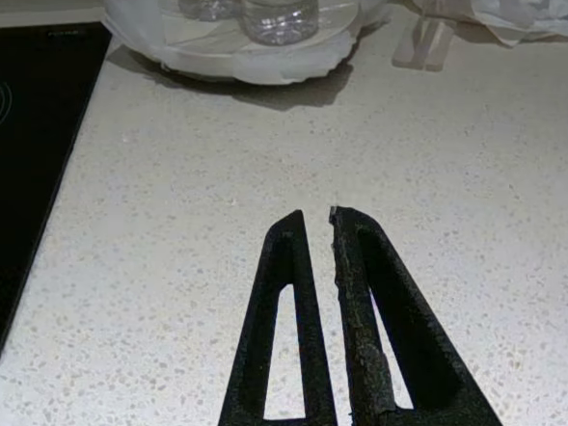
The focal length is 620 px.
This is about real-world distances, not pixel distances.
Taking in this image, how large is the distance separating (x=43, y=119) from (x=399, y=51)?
1.011ft

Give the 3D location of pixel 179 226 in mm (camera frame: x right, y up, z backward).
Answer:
(-65, -9, -392)

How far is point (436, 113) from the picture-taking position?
487 mm

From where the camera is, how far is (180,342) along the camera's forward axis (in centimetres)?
32.0

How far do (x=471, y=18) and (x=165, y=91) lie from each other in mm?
286

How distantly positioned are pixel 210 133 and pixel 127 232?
120mm

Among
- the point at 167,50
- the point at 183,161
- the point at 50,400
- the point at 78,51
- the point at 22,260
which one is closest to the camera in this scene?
the point at 50,400

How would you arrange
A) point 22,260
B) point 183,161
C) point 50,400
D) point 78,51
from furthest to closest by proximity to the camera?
point 78,51 > point 183,161 > point 22,260 > point 50,400

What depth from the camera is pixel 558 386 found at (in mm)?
293

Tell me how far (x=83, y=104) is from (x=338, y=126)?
0.21m

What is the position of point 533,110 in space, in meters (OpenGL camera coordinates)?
(0.192, 0.078, -0.488)

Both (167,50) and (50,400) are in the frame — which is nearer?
(50,400)

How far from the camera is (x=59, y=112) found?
0.50 meters

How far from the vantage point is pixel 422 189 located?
41.5 centimetres

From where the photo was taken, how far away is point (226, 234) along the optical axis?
38.6 cm

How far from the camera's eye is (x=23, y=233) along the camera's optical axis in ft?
1.26

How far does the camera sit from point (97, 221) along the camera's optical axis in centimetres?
40.0

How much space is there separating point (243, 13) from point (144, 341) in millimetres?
314

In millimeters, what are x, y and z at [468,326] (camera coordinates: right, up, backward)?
(96, -59, -323)

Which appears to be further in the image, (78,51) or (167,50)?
(78,51)

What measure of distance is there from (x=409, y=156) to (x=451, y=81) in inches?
4.62

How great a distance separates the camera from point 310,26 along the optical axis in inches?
20.69

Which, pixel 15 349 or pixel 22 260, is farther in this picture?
pixel 22 260
